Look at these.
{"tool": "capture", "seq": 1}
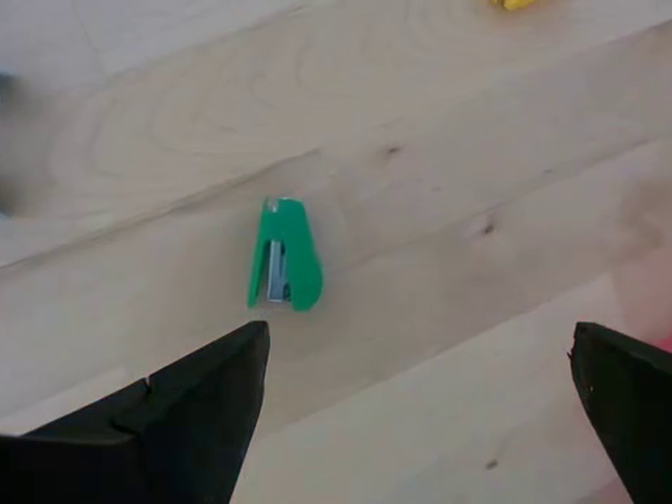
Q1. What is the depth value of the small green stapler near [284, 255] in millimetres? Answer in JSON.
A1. {"answer_mm": 153}

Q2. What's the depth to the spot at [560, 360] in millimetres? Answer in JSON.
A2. {"answer_mm": 190}

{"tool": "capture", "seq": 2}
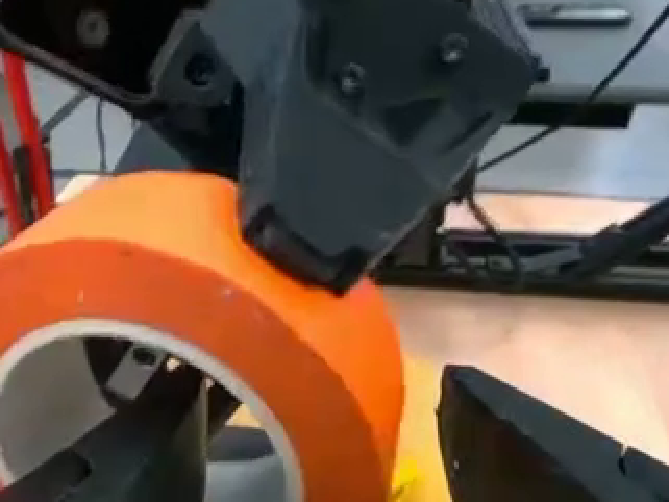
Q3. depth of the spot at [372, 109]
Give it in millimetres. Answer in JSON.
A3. {"answer_mm": 126}

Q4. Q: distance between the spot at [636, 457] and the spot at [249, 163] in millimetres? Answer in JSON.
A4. {"answer_mm": 57}

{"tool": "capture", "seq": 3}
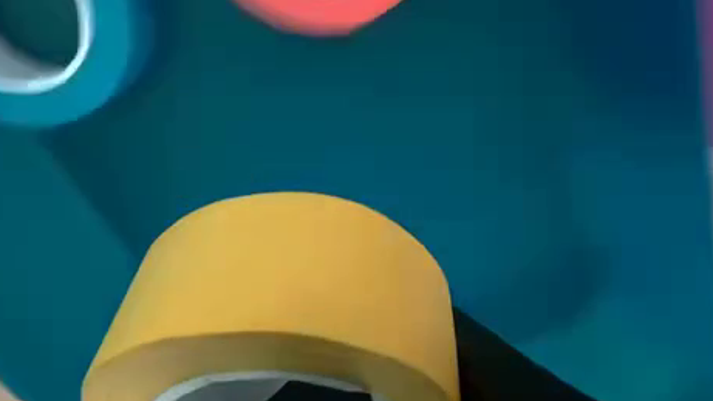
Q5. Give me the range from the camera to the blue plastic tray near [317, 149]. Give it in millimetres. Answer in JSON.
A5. {"answer_mm": 181}

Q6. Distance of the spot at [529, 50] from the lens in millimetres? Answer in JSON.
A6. {"answer_mm": 171}

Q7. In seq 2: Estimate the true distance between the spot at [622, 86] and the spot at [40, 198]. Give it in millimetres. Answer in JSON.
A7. {"answer_mm": 683}

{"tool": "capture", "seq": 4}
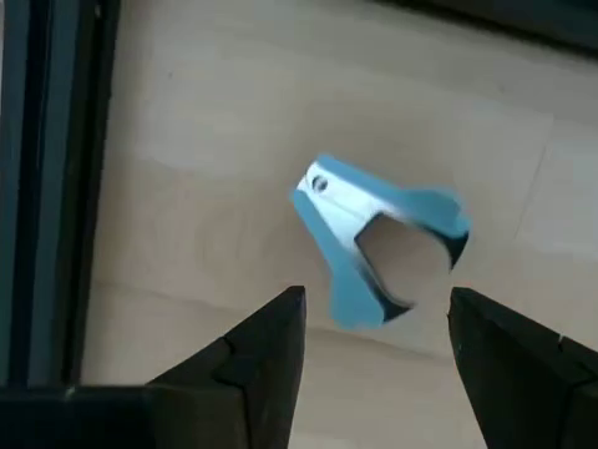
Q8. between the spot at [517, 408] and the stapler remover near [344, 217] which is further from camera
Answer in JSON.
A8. {"answer": "stapler remover near [344, 217]"}

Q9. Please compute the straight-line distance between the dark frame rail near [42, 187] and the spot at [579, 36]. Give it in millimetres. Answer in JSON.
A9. {"answer_mm": 163}

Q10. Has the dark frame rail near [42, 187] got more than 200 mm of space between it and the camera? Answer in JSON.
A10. {"answer": false}

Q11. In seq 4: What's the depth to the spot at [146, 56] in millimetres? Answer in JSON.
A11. {"answer_mm": 130}

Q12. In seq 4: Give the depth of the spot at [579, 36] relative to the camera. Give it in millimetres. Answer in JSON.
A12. {"answer_mm": 109}

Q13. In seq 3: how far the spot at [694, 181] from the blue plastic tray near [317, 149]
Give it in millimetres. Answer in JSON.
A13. {"answer_mm": 150}

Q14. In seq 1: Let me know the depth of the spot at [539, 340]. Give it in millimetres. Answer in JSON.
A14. {"answer_mm": 188}

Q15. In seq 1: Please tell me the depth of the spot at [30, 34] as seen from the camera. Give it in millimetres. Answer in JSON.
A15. {"answer_mm": 151}

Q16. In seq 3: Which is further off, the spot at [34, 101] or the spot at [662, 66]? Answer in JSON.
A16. {"answer": "spot at [662, 66]"}

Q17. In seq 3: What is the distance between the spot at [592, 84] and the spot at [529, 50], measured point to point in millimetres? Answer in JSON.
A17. {"answer_mm": 26}

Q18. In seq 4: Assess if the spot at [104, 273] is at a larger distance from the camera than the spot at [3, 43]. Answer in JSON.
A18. {"answer": true}

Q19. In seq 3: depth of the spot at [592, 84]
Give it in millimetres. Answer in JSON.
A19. {"answer_mm": 176}

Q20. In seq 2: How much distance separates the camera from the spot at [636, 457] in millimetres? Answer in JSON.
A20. {"answer_mm": 77}

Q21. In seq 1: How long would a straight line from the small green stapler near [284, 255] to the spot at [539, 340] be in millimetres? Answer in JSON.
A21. {"answer_mm": 116}

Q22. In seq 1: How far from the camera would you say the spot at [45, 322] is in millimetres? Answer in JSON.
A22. {"answer_mm": 157}

